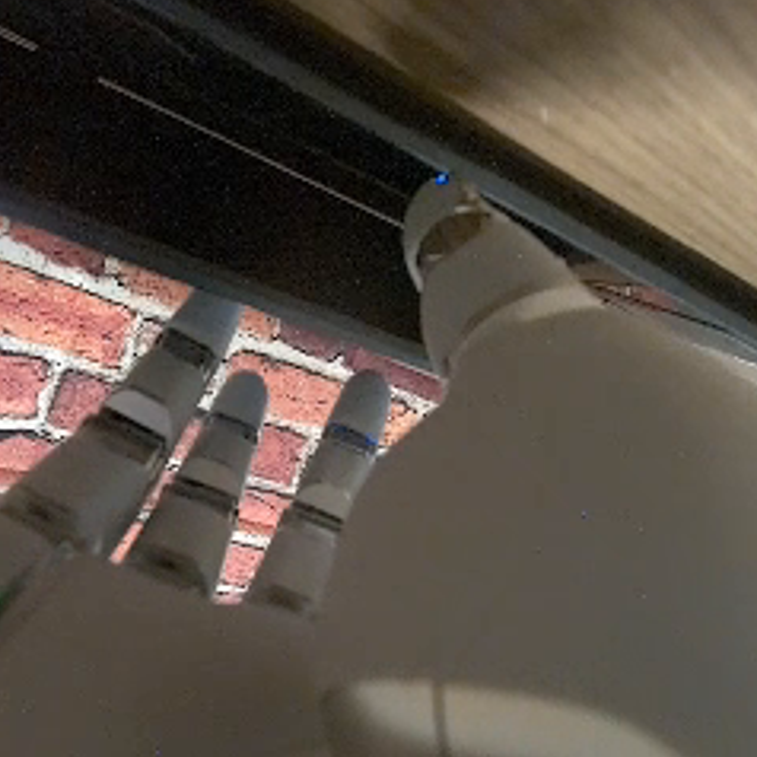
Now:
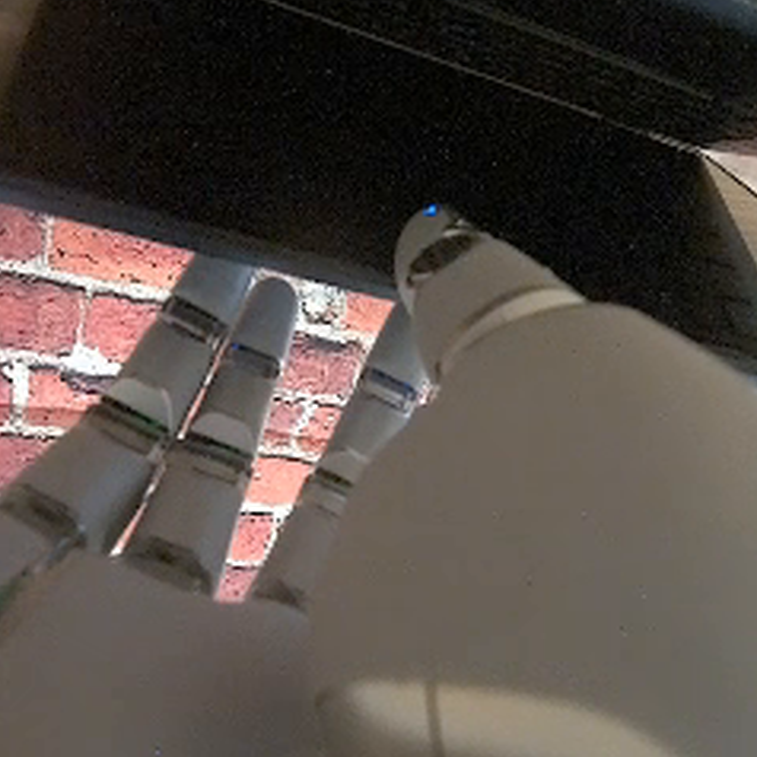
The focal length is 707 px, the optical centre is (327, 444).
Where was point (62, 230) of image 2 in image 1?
out of view
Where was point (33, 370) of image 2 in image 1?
out of view
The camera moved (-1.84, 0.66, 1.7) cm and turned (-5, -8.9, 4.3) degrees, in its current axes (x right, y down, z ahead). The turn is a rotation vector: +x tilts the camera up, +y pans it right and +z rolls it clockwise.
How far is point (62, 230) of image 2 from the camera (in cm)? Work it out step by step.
In image 1: out of view, so can't triangulate
Estimated depth ≈ 60.3 cm
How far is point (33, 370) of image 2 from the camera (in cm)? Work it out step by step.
In image 1: out of view, so can't triangulate
Estimated depth ≈ 64.1 cm
